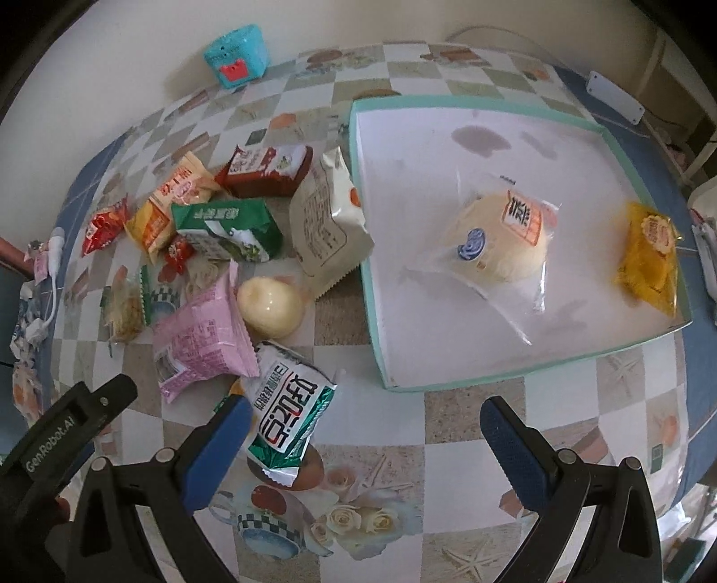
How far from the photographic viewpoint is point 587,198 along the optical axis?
0.172 metres

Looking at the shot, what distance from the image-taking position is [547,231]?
4.92 inches

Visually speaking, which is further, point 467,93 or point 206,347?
point 467,93

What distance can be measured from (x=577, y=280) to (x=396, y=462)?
0.178 m

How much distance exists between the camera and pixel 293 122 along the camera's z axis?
0.743ft

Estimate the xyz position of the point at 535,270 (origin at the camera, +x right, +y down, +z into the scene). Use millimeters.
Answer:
(90, -24, 123)

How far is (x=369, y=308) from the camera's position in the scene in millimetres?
140

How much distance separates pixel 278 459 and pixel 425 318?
117mm

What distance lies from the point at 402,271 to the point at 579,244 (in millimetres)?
149

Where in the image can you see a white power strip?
(616,96)

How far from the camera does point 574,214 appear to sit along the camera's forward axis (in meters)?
0.169

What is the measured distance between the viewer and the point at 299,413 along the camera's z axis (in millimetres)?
132

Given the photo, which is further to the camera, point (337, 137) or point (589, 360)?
point (337, 137)

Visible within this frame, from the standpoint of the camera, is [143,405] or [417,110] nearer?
[143,405]

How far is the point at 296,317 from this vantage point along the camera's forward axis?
0.163 meters

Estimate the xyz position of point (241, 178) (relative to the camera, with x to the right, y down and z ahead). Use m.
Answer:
(-0.096, -0.109, 0.183)

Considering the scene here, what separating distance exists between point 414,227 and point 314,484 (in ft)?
0.589

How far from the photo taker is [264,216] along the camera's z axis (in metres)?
0.157

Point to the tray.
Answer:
[371,314]
